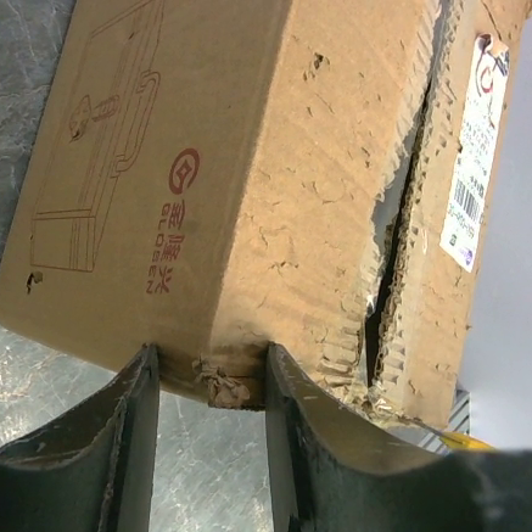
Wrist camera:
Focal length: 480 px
(1) How far apart are the jaw tips and the frayed corner scrap at (225, 387)? [cm]
Solution: ~2.3 centimeters
